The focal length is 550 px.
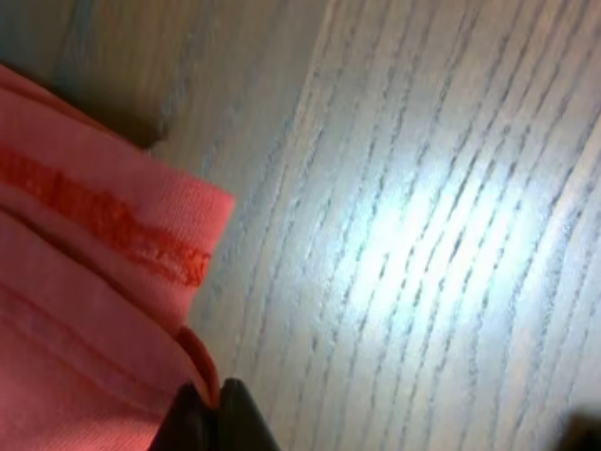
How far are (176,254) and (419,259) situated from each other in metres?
0.062

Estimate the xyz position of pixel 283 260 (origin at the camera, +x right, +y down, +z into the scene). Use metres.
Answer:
(-0.005, 0.009, 0.139)

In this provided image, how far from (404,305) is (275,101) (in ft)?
0.211

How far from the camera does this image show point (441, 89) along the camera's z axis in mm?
132

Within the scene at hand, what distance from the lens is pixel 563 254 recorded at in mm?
153

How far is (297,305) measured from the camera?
14.4 centimetres

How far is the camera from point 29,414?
0.455ft

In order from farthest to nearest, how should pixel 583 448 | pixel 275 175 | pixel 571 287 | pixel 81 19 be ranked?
1. pixel 583 448
2. pixel 571 287
3. pixel 275 175
4. pixel 81 19

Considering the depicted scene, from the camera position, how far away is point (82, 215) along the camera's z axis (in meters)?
0.126

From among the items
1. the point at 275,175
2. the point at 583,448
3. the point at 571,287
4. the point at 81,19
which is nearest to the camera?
the point at 81,19

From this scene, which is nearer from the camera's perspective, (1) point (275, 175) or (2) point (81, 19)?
(2) point (81, 19)

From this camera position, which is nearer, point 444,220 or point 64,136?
point 64,136

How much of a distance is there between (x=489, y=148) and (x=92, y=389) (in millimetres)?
118

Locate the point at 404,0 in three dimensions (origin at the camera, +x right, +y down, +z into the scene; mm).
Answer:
(22, -49, 123)

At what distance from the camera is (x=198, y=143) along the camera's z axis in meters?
0.125

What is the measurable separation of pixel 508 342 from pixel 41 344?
0.415ft

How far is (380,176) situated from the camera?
13.6 cm

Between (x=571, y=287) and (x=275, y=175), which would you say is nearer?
(x=275, y=175)

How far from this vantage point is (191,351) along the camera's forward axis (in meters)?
0.142

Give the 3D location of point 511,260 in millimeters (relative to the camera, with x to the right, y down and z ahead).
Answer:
(53, 9, 151)

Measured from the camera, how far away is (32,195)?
12.2 centimetres

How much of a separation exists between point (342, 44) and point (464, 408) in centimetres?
10.8
